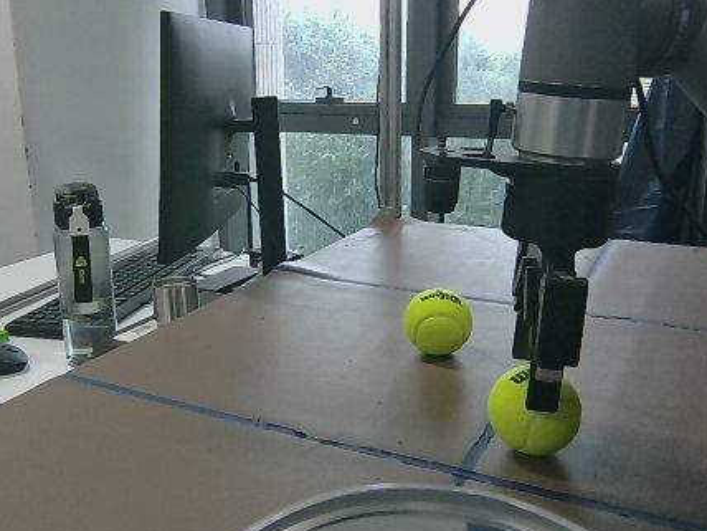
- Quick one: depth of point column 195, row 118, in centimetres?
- 108.6 centimetres
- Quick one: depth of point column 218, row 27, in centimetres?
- 115.3 centimetres
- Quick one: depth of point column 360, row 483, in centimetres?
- 54.8 centimetres
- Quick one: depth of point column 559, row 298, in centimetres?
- 50.1 centimetres
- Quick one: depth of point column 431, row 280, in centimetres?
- 105.4 centimetres
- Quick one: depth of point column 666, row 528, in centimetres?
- 49.8 centimetres
